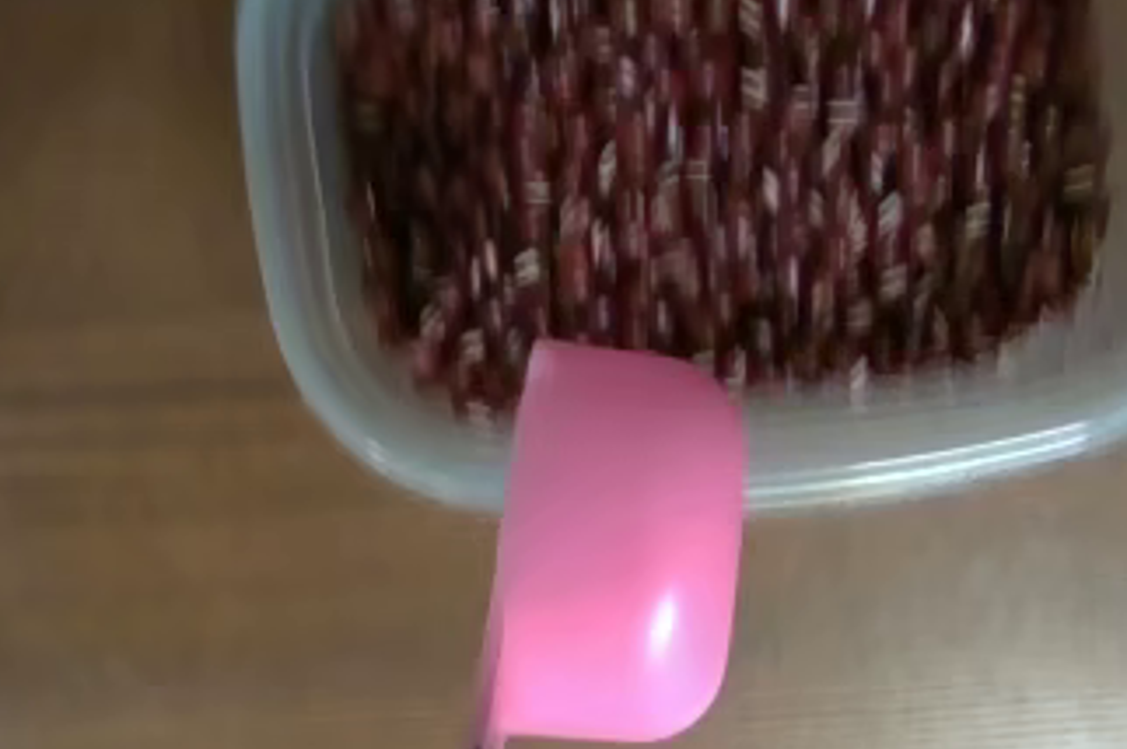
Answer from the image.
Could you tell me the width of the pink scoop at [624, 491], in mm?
In reality, the pink scoop at [624, 491] is 22 mm wide.
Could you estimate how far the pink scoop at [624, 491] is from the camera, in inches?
The pink scoop at [624, 491] is at a depth of 4.2 in.
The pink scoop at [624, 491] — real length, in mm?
From one end to the other, the pink scoop at [624, 491] is roughly 38 mm.
